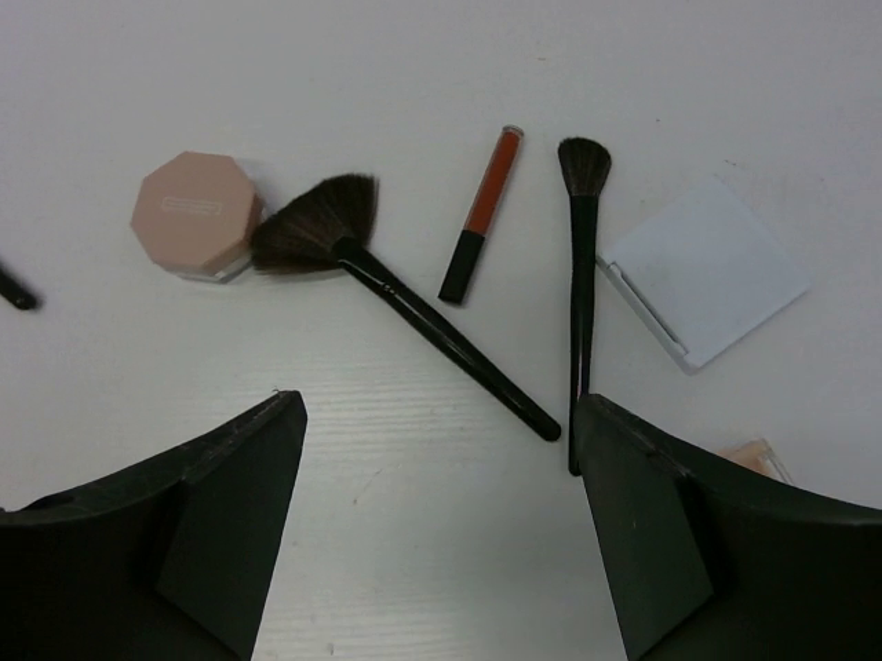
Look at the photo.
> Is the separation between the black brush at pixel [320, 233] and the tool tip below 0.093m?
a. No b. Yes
a.
